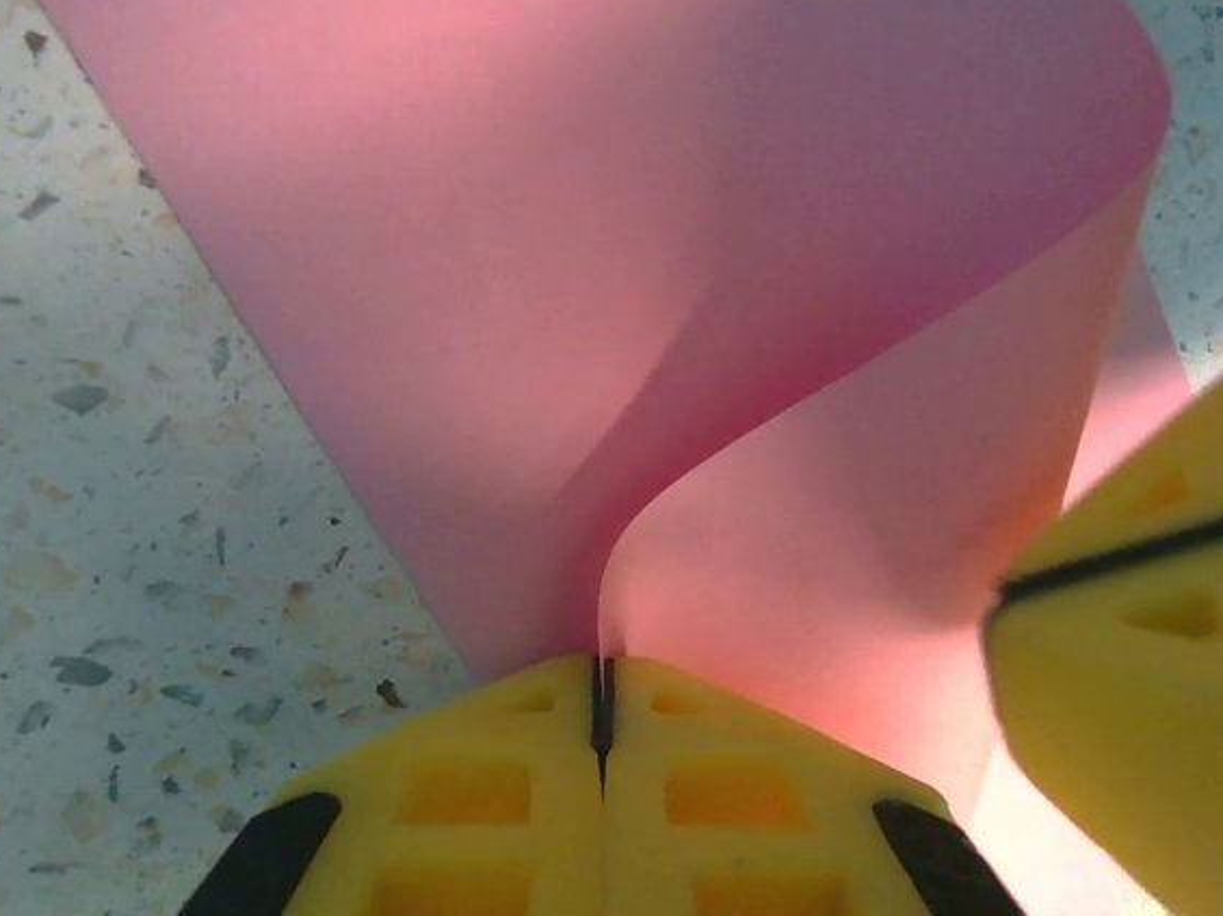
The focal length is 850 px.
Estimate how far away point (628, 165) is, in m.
0.089
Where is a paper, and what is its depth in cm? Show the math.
Location: (667, 228)
Edges: (98, 87), (1095, 373)
Apparent size = √((1095 - 98)² + (373 - 87)²) = 1037 px
Actual size ≈ 11.7 cm
Depth = focal length × actual size / apparent size = 850 × 11.7 / 1037 = 9.6 cm
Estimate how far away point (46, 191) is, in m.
0.075
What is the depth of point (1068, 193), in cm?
10.4
